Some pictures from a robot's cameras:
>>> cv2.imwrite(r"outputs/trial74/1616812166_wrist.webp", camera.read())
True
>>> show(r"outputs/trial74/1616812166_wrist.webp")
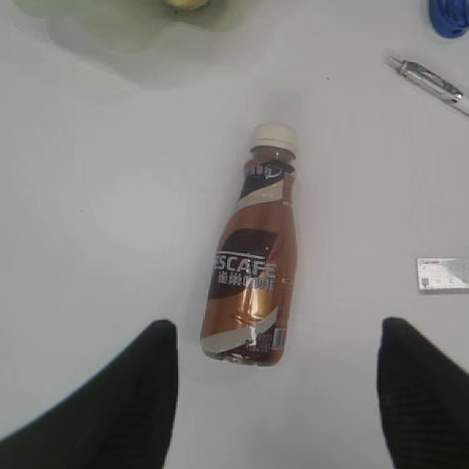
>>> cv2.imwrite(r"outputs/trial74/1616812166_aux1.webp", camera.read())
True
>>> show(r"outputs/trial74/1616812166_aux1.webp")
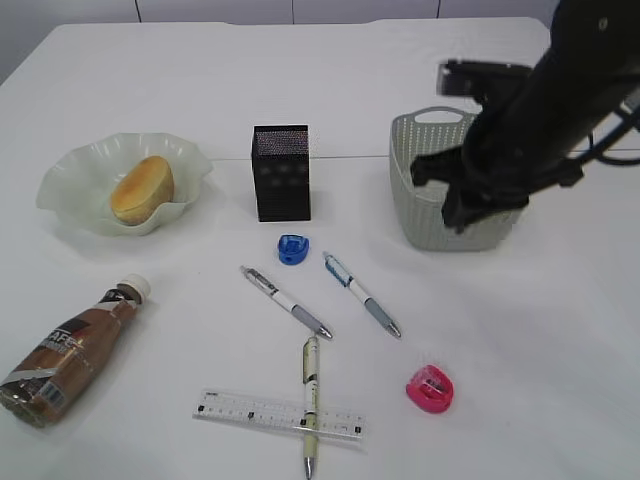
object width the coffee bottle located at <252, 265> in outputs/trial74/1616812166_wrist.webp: 52 mm.
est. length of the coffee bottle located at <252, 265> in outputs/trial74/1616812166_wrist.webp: 161 mm.
